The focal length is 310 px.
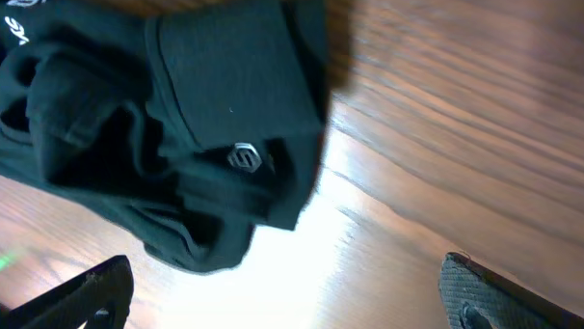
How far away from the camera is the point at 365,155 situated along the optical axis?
17.7 cm

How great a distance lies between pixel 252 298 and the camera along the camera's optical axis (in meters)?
0.254

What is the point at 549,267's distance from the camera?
17.3 cm

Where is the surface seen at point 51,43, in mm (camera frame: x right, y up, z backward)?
(-127, 63, -160)

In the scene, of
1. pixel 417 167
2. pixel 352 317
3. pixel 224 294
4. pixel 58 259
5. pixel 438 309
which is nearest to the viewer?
pixel 417 167

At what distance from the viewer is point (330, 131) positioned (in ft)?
0.579

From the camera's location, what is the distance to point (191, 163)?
0.566 feet

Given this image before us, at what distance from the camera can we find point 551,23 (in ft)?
0.428

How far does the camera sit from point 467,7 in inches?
5.35

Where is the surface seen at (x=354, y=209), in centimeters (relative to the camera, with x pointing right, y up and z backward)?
(3.8, -2.8, -19.3)

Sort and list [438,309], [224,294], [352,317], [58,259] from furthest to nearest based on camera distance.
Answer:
[58,259]
[224,294]
[352,317]
[438,309]

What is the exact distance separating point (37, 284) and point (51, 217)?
132mm

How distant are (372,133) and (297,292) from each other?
0.451 feet

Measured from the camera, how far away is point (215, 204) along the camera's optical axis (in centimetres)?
18.2

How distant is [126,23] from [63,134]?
0.066 m

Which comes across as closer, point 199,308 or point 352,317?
point 352,317

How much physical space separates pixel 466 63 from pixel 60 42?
0.204m

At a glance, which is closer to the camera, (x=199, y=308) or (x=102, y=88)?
(x=102, y=88)

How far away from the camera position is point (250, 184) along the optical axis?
176mm

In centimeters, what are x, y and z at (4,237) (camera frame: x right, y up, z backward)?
(-31.7, -8.1, -33.3)

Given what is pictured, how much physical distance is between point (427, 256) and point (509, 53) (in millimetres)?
118

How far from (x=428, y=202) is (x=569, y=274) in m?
0.083

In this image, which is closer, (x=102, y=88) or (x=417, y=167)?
(x=102, y=88)
